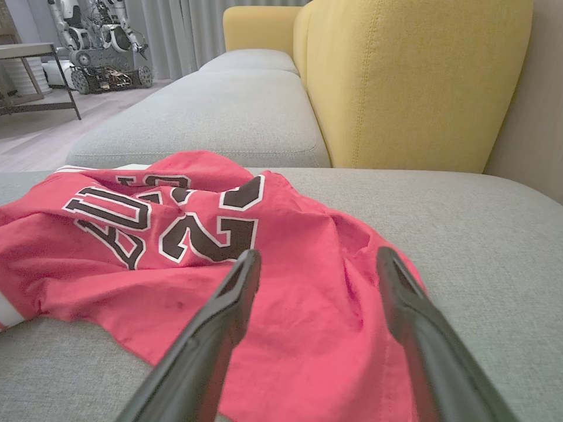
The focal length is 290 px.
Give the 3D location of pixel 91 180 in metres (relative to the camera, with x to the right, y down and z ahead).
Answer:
(-0.151, -0.024, 0.250)

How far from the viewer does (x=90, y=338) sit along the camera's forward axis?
19.1 centimetres

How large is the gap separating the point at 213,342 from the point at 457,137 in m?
0.589

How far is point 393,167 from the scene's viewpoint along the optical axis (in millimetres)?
556

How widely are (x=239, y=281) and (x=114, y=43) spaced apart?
11.828 ft

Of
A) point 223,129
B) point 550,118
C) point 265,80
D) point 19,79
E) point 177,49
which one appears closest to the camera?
point 550,118

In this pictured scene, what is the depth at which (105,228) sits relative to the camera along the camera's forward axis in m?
0.230

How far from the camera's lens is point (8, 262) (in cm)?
19.5

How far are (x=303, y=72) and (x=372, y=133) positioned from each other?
1.143 metres

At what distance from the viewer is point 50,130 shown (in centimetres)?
192.7

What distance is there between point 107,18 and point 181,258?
140.44 inches

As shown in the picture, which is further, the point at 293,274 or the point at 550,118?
the point at 550,118

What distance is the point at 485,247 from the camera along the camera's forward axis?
25.2cm

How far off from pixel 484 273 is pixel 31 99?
11.482 feet

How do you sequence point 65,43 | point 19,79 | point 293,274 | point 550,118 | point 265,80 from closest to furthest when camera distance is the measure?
1. point 293,274
2. point 550,118
3. point 265,80
4. point 19,79
5. point 65,43

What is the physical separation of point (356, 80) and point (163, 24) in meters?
3.529

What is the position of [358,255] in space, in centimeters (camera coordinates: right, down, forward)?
(5.7, 3.4, 21.0)

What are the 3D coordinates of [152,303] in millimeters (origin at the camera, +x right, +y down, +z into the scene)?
(-83, 60, 192)

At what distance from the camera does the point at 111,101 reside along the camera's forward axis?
8.564ft

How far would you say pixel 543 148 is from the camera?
0.443 metres

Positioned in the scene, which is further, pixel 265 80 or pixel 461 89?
pixel 265 80

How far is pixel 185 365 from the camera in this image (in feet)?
0.210

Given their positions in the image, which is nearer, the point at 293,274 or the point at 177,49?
the point at 293,274
